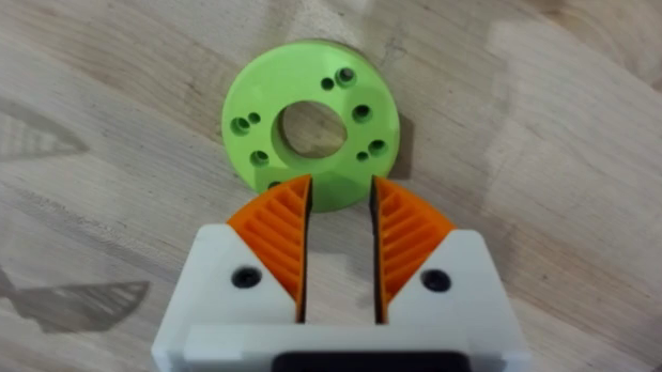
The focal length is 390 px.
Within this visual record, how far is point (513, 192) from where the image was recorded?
222mm

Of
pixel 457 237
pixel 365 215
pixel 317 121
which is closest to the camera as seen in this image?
pixel 457 237

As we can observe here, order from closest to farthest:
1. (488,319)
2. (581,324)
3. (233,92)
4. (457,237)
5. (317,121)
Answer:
1. (488,319)
2. (457,237)
3. (233,92)
4. (317,121)
5. (581,324)

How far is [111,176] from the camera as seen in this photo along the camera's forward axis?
235 millimetres

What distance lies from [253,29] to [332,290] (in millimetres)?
170

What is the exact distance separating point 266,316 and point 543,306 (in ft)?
0.738

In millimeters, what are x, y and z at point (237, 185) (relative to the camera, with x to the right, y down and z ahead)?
(-55, 0, 232)

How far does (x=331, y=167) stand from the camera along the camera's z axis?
0.206m

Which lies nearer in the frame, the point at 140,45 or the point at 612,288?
the point at 140,45

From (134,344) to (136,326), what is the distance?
0.067ft

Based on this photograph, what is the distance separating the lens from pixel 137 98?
211 mm

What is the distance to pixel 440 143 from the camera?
0.212m

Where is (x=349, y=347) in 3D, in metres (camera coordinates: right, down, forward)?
(0.004, 0.039, 0.094)

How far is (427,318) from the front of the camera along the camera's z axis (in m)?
0.106

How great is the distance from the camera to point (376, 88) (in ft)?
0.600

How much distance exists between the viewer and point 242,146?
20.0cm

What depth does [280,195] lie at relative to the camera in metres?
0.163

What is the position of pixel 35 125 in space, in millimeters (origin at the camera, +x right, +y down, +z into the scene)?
(-168, -34, 223)

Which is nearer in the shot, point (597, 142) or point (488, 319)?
point (488, 319)

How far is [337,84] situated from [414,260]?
0.093 metres

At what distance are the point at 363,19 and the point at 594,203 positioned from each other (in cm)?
16.6

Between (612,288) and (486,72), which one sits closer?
(486,72)

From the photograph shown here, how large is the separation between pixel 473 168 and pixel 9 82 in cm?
25.8
